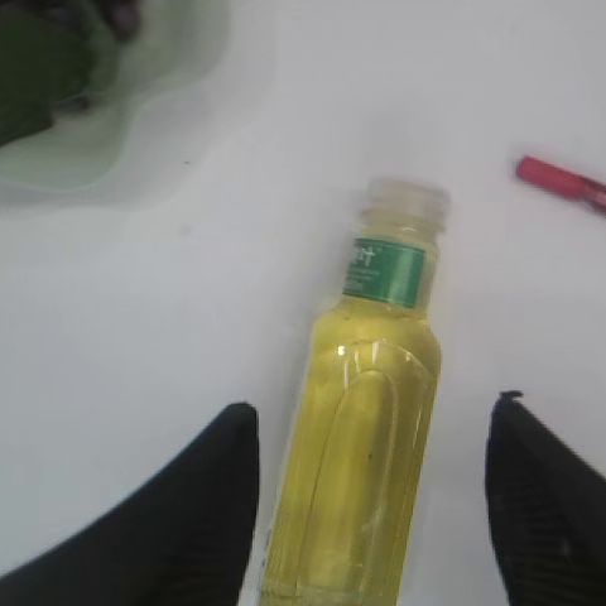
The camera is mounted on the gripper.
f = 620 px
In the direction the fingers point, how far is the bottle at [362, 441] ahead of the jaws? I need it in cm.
12.4
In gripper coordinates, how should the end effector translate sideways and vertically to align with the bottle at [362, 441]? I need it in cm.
left by 0.3; down by 8.7
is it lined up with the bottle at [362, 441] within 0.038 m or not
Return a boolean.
False
